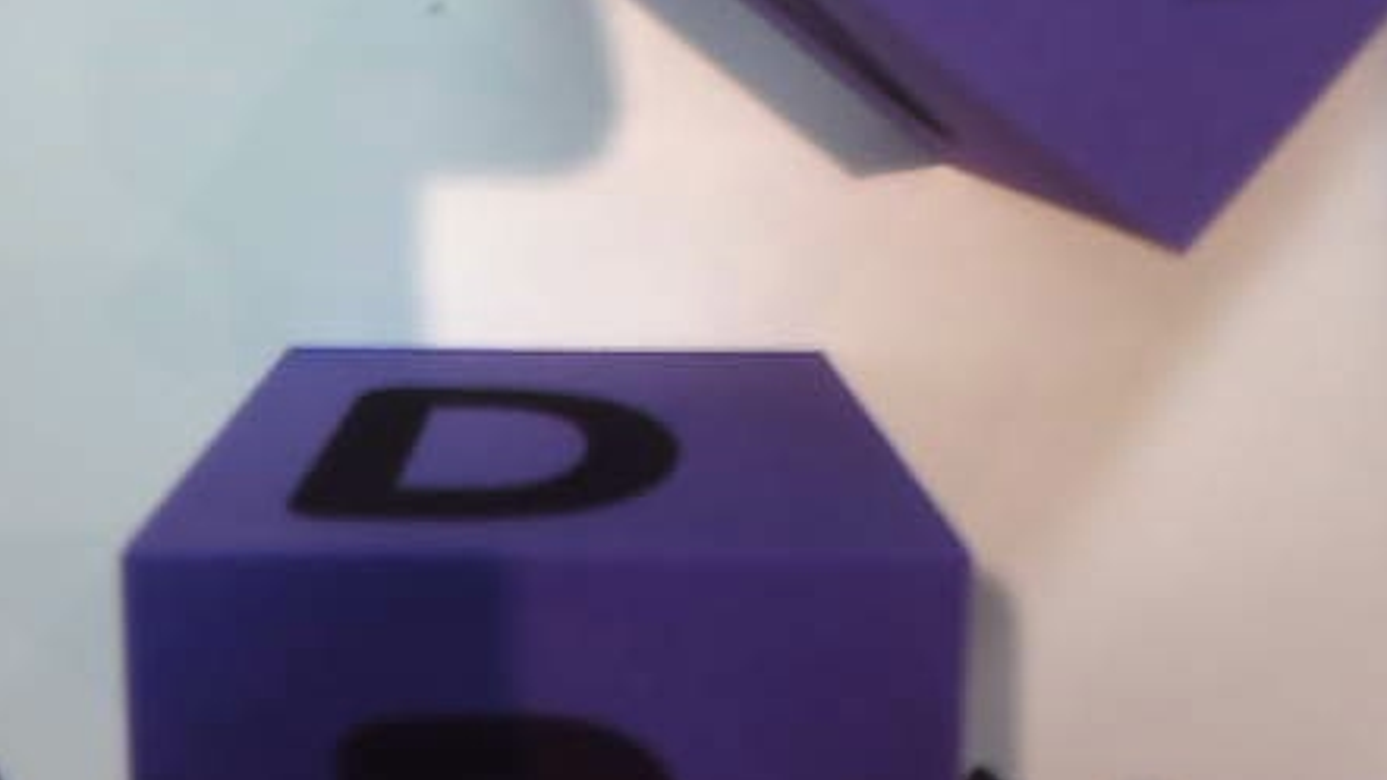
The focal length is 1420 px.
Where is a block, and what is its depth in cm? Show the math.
Pixel: (542, 668)
Endpoints: (130, 674), (960, 674)
Span in the image = 960 − 130 = 830 px
Real span ≈ 4.9 cm
Depth = focal length × real span / span in the image = 1420 × 4.9 / 830 = 8.4 cm
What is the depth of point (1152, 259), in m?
0.134
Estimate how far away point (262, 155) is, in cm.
12.9
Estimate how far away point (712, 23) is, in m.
0.128
